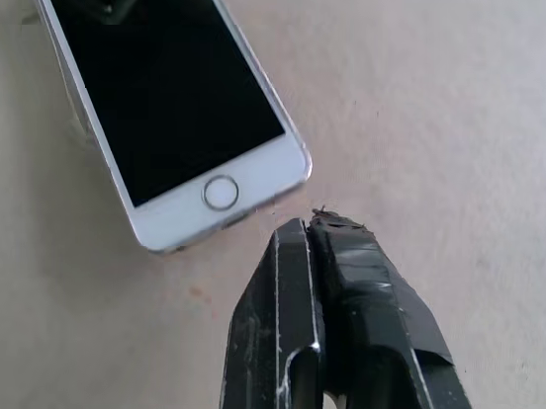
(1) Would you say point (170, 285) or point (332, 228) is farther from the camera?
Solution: point (170, 285)
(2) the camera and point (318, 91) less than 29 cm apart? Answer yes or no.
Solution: yes
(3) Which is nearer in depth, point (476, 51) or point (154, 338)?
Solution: point (154, 338)
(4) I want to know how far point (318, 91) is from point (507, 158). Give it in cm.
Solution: about 7.1 cm
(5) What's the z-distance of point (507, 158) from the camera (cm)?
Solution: about 13.7 cm
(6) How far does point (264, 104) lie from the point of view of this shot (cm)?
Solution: about 12.4 cm
